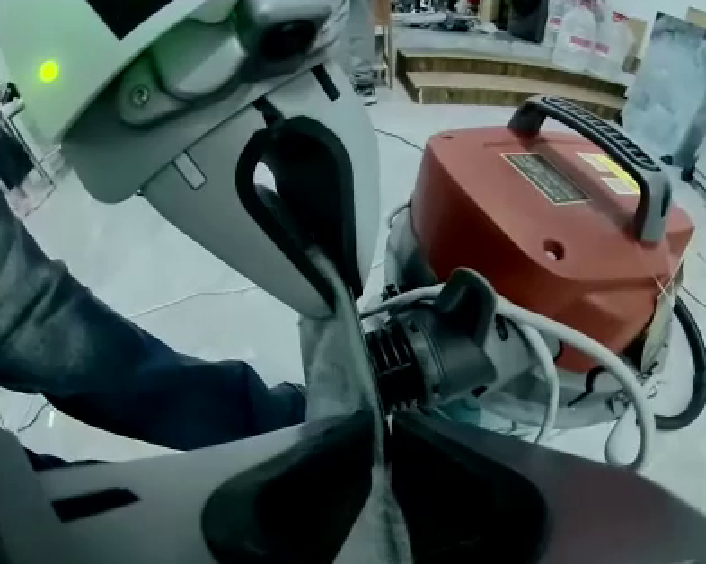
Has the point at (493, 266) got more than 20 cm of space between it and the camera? no
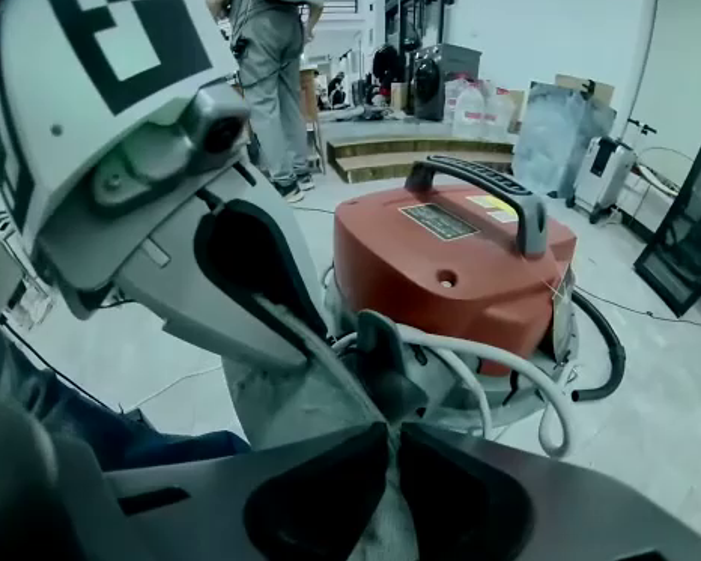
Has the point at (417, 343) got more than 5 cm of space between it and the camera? yes
